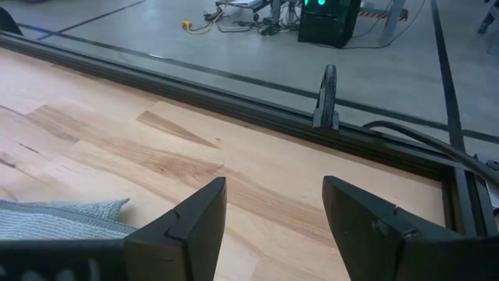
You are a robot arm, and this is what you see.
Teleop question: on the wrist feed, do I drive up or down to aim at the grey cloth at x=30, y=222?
down

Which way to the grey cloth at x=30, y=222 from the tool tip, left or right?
left

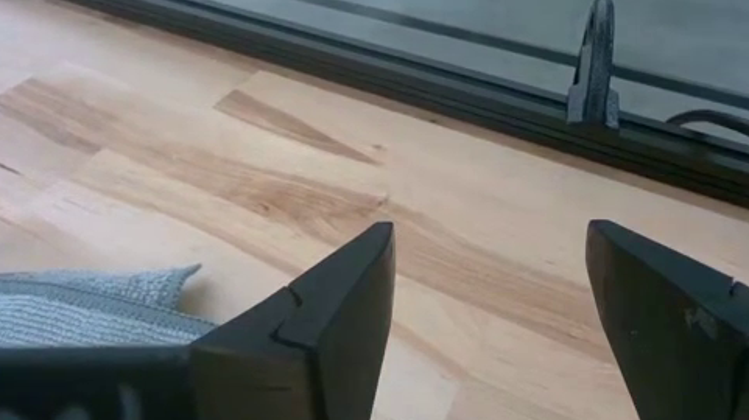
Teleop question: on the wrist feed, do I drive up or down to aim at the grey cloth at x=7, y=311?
down

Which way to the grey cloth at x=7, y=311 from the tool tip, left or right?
left

